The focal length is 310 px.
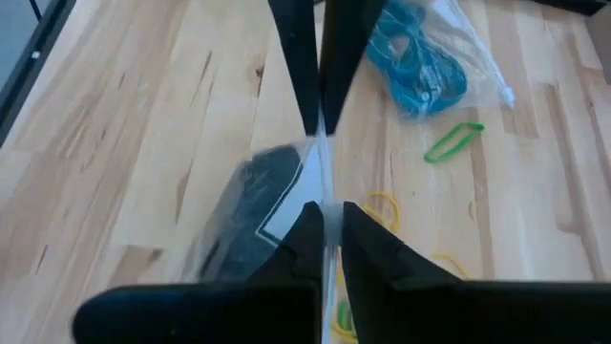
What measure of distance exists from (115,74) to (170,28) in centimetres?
7.0

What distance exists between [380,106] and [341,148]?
0.066 meters

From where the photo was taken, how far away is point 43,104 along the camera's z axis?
0.253 m

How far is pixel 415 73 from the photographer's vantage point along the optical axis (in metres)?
0.287

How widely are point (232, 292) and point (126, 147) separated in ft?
0.854

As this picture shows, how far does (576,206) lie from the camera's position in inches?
12.48

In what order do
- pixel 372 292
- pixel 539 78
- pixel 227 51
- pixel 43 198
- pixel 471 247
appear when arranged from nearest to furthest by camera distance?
pixel 372 292
pixel 43 198
pixel 471 247
pixel 227 51
pixel 539 78

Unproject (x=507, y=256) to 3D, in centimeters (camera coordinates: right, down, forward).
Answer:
(18.6, 7.9, 28.3)

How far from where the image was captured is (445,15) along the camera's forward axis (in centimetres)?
35.1

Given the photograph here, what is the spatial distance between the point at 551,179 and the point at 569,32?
236 mm

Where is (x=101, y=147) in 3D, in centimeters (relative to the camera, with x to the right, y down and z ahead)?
(-16.5, -1.9, 25.0)

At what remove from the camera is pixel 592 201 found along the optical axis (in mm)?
323

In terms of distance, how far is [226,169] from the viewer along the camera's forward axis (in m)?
0.263

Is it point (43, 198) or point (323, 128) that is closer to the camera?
point (323, 128)

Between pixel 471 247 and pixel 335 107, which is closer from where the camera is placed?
pixel 335 107

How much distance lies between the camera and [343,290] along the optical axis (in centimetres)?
24.7

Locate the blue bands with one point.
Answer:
[419,57]

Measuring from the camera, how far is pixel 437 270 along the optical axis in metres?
0.065
